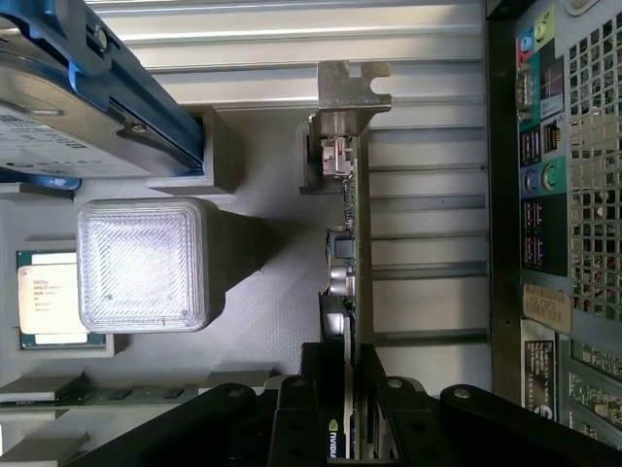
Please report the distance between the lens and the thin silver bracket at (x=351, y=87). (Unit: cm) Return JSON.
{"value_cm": 13.7}
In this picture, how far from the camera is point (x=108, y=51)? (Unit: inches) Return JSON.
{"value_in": 3.8}
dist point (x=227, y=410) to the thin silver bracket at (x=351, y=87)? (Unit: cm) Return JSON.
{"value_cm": 11.1}
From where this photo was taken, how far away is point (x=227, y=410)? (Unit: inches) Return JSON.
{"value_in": 3.9}
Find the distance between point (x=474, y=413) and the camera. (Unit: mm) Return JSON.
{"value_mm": 100}
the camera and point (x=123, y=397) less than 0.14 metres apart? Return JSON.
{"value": false}
